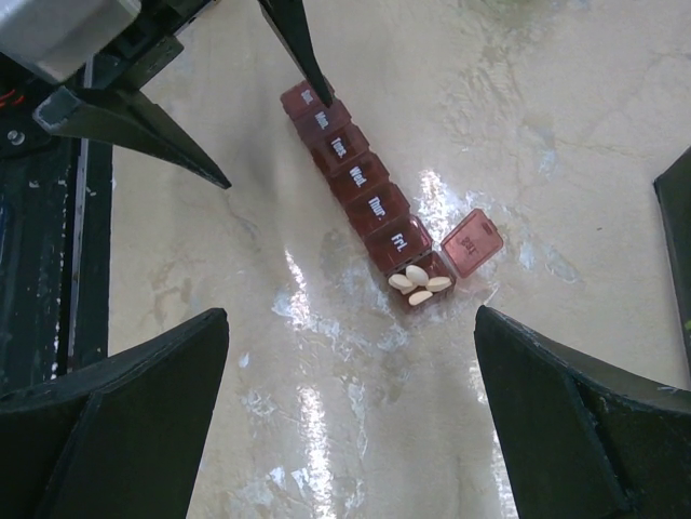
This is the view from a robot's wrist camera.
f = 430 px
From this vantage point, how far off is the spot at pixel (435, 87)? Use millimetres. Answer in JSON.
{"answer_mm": 334}
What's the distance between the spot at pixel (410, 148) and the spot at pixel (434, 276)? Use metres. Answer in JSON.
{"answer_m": 0.11}
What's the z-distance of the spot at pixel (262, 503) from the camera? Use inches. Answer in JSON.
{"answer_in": 10}
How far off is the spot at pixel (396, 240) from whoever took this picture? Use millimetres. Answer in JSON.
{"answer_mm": 275}
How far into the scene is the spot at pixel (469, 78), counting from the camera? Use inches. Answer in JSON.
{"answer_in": 13}
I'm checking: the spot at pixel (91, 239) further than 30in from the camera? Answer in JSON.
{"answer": false}
